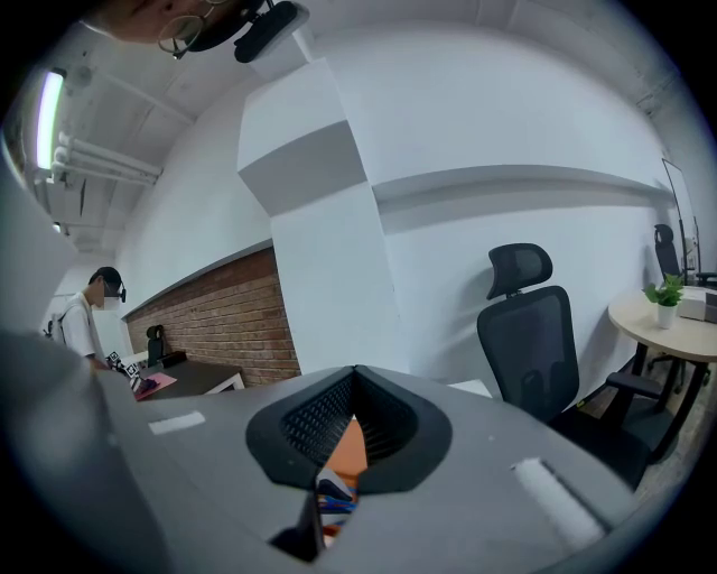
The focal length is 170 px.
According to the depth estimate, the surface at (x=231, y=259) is 81cm from the camera.
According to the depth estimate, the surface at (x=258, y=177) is 48cm from the camera.
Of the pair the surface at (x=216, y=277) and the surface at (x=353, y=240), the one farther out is the surface at (x=216, y=277).
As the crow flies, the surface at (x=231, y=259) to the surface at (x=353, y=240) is 74cm.
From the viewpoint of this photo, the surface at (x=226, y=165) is 75cm away.
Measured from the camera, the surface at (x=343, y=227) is 55cm away.
